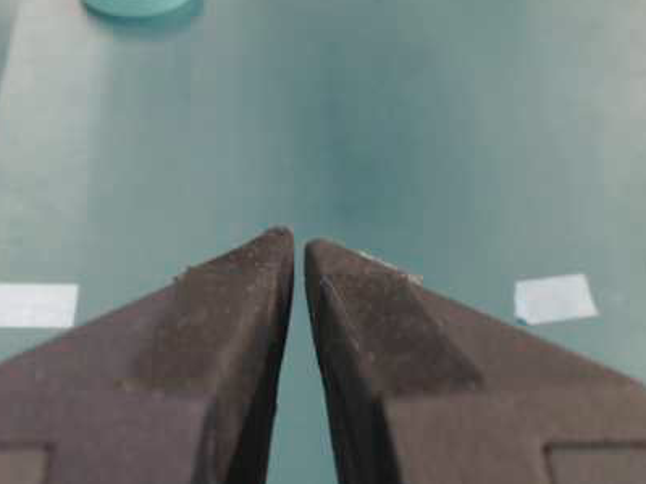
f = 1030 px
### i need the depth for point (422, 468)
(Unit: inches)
3.0

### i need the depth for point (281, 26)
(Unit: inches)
17.2

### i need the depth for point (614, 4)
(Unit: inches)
18.3

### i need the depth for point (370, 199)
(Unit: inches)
14.5

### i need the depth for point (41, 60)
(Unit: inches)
16.1

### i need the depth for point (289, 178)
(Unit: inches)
14.7

